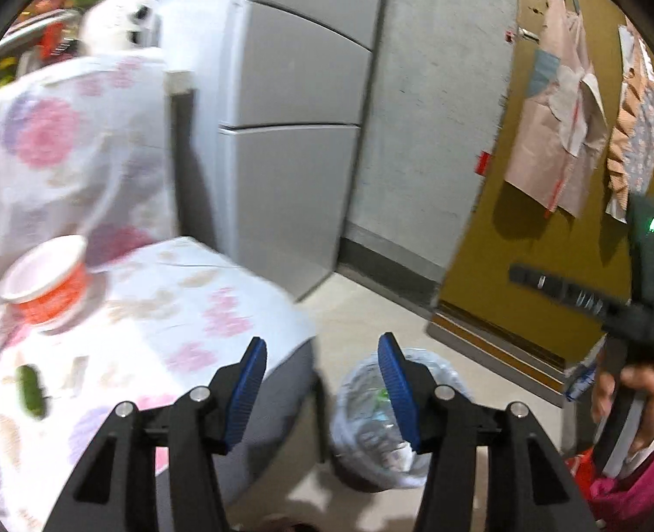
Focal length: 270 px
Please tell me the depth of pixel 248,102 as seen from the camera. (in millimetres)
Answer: 411 millimetres.
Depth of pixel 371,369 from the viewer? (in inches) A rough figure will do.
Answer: 19 inches.
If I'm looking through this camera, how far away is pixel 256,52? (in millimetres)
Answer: 356 millimetres.
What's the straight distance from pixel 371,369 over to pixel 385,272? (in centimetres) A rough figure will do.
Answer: 65 centimetres.
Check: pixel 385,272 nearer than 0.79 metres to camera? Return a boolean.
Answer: False
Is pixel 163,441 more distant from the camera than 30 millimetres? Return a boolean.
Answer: True
